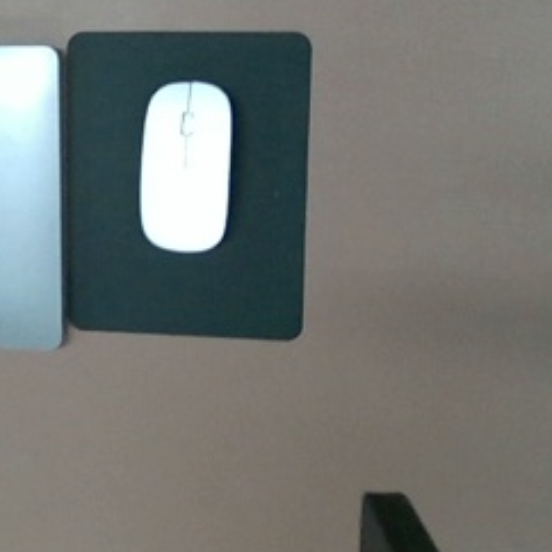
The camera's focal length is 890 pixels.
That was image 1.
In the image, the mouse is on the left.
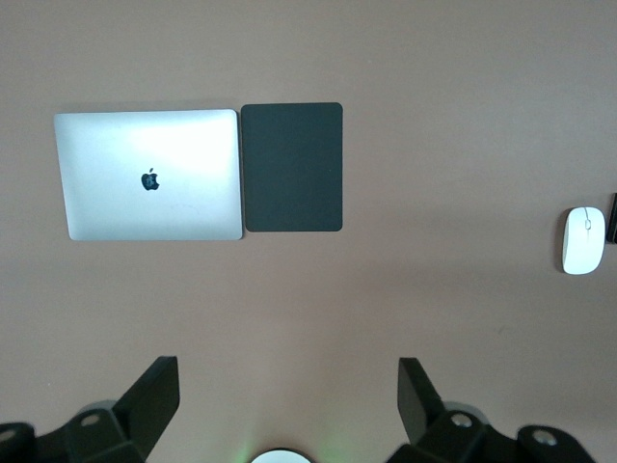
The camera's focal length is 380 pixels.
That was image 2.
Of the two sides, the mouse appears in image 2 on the right.
